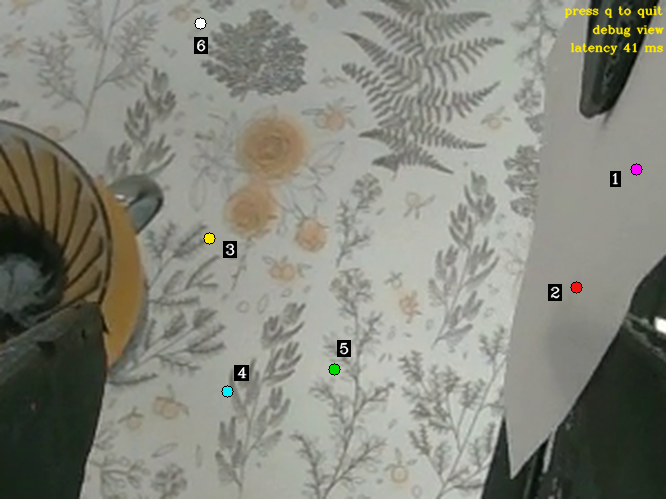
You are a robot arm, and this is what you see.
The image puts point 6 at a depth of 0.530 meters.
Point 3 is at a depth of 0.505 meters.
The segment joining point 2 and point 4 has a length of 0.359 meters.
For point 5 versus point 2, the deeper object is point 5.
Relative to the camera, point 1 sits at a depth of 0.138 meters.
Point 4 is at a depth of 0.490 meters.
